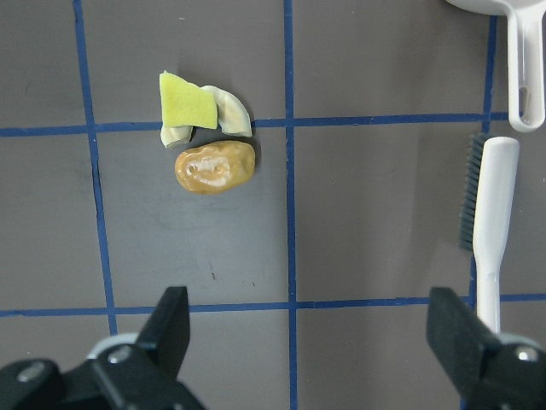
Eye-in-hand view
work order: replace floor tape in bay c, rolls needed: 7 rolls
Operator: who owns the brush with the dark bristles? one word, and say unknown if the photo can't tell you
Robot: unknown
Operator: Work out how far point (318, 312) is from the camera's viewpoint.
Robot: 508 millimetres
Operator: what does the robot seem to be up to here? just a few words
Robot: maybe tidying or sweeping up
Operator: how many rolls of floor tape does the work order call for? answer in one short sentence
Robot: the work order calls for 7 rolls of floor tape.
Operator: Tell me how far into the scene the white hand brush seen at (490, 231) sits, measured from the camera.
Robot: 444 millimetres
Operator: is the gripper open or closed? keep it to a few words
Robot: it's wide open
